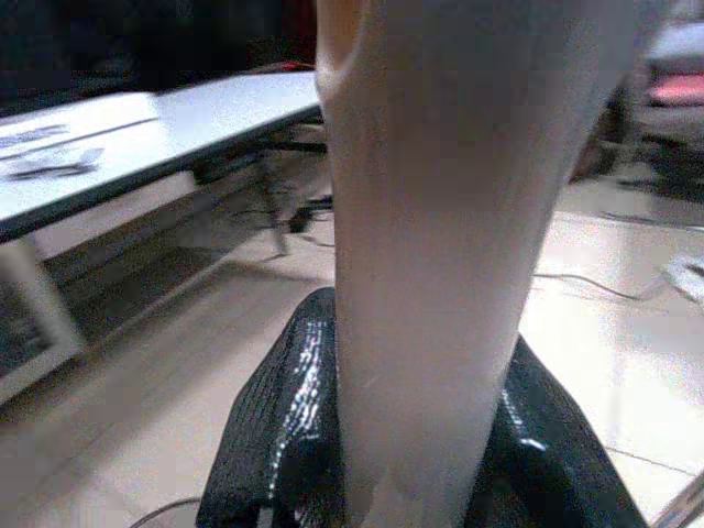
Measured from the camera, point (69,174) is 669 mm away.
The z-distance from the camera to point (353,492) is 63 mm.
Relative to the camera, point (294,340) sits at a depth of 67 mm.
The camera sees point (356,454) at a depth of 61 mm.
The distance separating point (294,340) and point (406,134) is roughly 35 mm.
